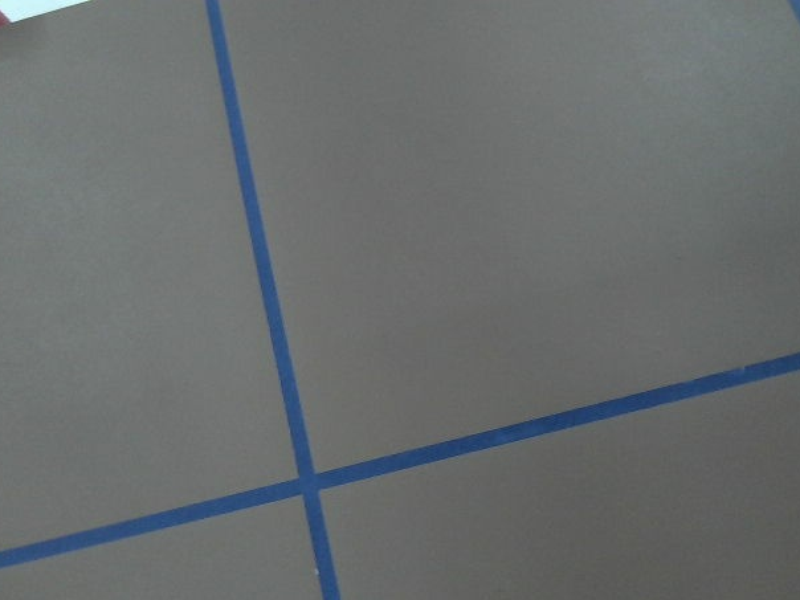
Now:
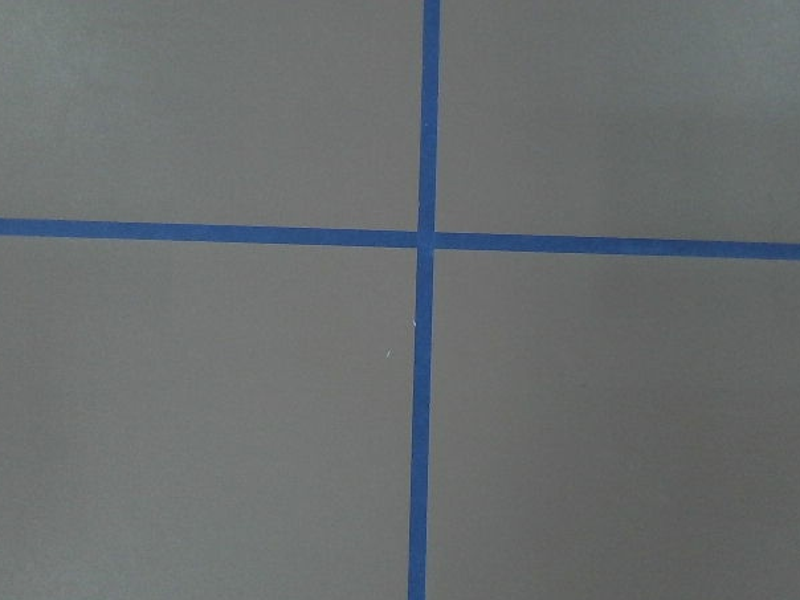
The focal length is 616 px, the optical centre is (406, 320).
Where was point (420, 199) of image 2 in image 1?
[294, 446]
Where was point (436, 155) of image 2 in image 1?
[299, 401]
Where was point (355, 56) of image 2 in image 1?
[209, 332]
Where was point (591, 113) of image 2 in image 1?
[430, 322]
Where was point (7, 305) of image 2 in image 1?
out of view
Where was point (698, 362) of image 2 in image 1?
[608, 534]
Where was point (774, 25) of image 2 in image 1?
[574, 195]
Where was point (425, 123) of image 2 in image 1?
[283, 374]
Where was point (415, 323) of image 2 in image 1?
[318, 571]
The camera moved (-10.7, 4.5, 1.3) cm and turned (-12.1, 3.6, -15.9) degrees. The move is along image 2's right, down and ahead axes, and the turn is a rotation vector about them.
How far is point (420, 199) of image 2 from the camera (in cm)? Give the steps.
Match in image 1: (294, 446)
Lens distortion: small
With the camera's turn undone = (294, 446) rotated by (12.1, -3.6, 15.9) degrees = (243, 276)
Disparity in x = 243 - 420 = -177 px
Pixels from centre = 243 - 406 = -163 px
Depth = (focal length · move right - pixels from centre · move ahead) / disparity = (616 · (-10.7) - (-163) · 1.3) / (-177) = (-6591.2 - (-211.9)) / (-177) = -6379.3 / (-177) = 36.0 cm
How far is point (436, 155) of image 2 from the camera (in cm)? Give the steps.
Match in image 1: (299, 401)
Lens distortion: small
With the camera's turn undone = (299, 401) rotated by (12.1, -3.6, 15.9) degrees = (259, 234)
Disparity in x = 259 - 436 = -177 px
Pixels from centre = 259 - 406 = -147 px
Depth = (focal length · move right - pixels from centre · move ahead) / disparity = (616 · (-10.7) - (-147) · 1.3) / (-177) = (-6591.2 - (-191.1)) / (-177) = -6400.1 / (-177) = 36.2 cm
